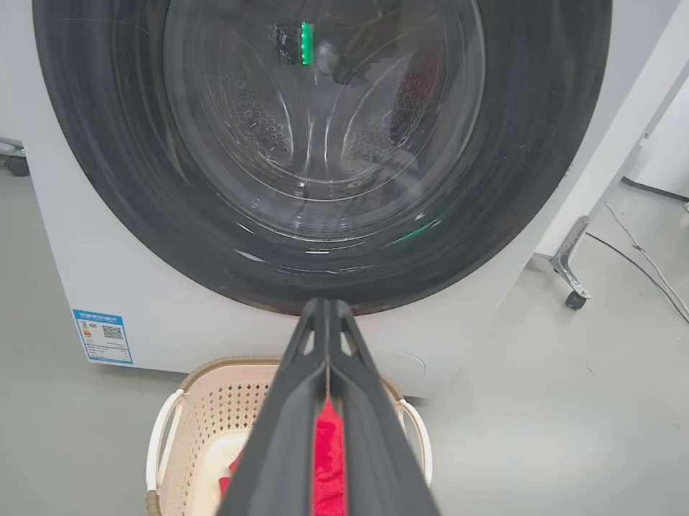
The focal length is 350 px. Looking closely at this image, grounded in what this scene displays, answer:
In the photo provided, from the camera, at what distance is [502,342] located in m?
0.823

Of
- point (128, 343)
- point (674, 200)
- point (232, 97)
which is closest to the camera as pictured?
point (232, 97)

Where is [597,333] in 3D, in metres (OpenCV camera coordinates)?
(0.684, 0.206, 0.950)

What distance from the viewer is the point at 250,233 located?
0.395 meters

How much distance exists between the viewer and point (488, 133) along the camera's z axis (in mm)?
330

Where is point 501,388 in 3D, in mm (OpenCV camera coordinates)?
(312, 260, 701)

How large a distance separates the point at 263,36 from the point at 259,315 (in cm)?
32.2

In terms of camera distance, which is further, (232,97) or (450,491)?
(450,491)

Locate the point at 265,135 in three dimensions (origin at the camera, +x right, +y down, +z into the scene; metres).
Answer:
(-0.084, -0.132, 0.371)

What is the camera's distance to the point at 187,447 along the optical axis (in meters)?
0.405

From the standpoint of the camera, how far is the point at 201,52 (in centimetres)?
31.5

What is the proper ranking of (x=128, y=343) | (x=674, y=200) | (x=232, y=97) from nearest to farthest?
(x=232, y=97) < (x=128, y=343) < (x=674, y=200)

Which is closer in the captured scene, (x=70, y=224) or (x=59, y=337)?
(x=70, y=224)

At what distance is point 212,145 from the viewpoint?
0.360m

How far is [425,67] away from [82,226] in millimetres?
403

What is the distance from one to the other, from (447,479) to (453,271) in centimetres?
34.1

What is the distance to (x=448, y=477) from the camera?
52.2 cm

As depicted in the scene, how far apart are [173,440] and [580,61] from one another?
51.2cm

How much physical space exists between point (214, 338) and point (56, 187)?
262 mm

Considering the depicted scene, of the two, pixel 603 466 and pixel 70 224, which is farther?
pixel 603 466

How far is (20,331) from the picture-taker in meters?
0.543

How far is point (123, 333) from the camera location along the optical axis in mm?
474

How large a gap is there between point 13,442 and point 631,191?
10.895 feet
